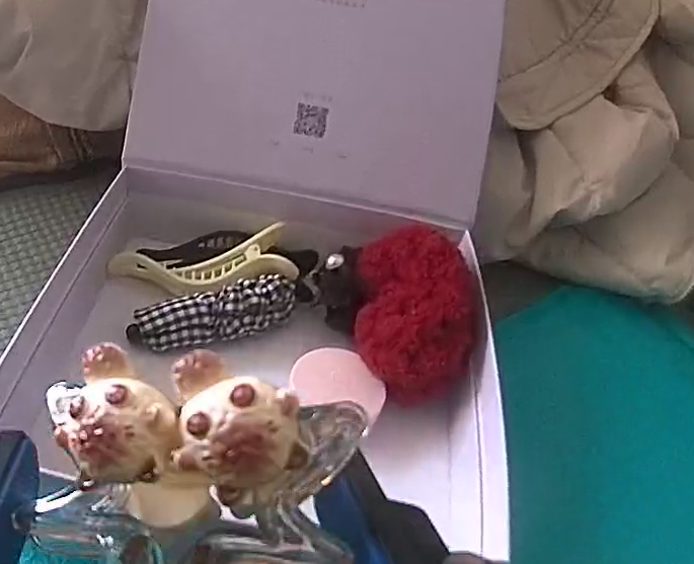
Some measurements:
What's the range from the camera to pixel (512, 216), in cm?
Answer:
42.0 cm.
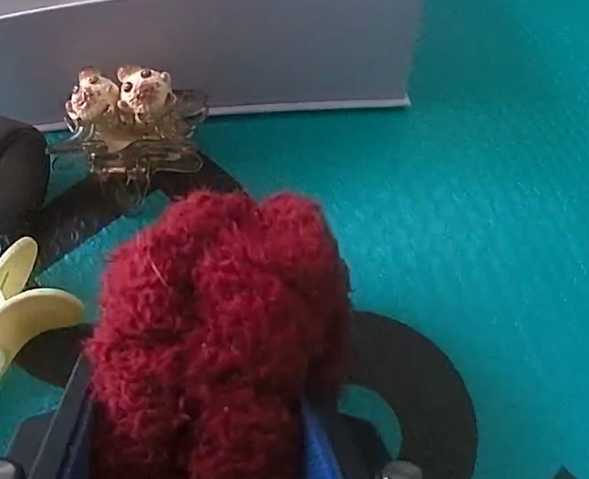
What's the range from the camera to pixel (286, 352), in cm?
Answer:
10.7 cm.
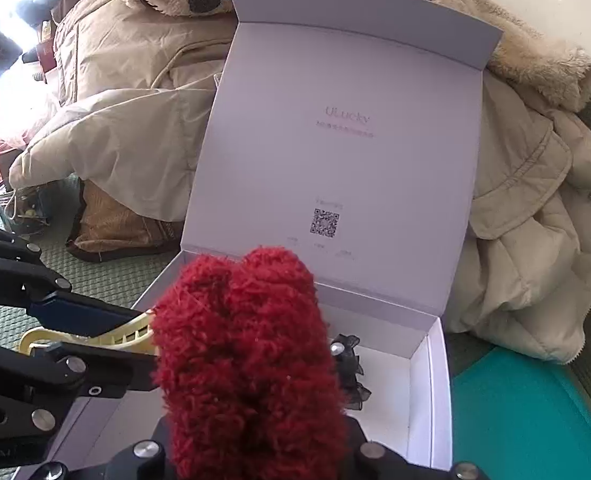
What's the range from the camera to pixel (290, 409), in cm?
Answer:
6.3 cm.
